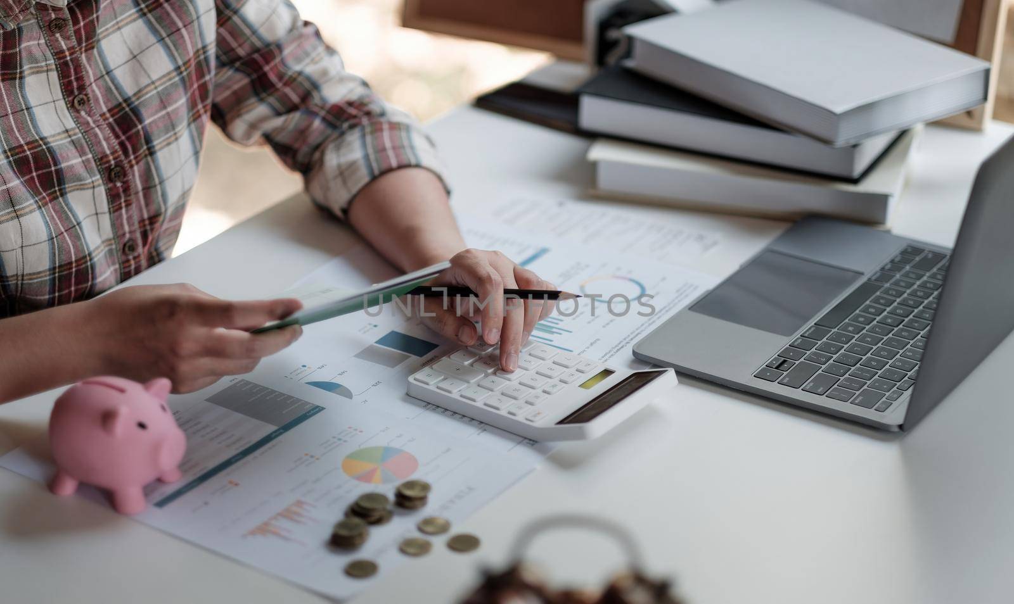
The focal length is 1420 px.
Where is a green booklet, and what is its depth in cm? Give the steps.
Location: (354, 299)
Edges: (253, 332), (449, 266)
Span in the image = sqrt((449 - 253)**2 + (332 - 266)**2) = 207 px
Physical span ~ 12.3 cm
Distance = focal length * physical span / span in the image = 1420 * 12.3 / 207 = 84.4 cm
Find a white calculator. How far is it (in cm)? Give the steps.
Location: (539, 391)
Edges: (409, 383), (668, 389)
Span in the image = sqrt((668 - 409)**2 + (389 - 383)**2) = 259 px
Physical span ~ 16.5 cm
Distance = focal length * physical span / span in the image = 1420 * 16.5 / 259 = 90.5 cm
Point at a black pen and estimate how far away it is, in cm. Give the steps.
Location: (473, 295)
Edges: (410, 291), (578, 295)
Span in the image = sqrt((578 - 410)**2 + (295 - 291)**2) = 168 px
Physical span ~ 11.4 cm
Distance = focal length * physical span / span in the image = 1420 * 11.4 / 168 = 96.4 cm
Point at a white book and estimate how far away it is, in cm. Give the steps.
Location: (745, 182)
Edges: (596, 173), (900, 192)
Span in the image = sqrt((900 - 596)**2 + (192 - 173)**2) = 305 px
Physical span ~ 25.3 cm
Distance = focal length * physical span / span in the image = 1420 * 25.3 / 305 = 117.8 cm
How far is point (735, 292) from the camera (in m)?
1.033
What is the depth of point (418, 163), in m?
1.142
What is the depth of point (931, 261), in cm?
107.7
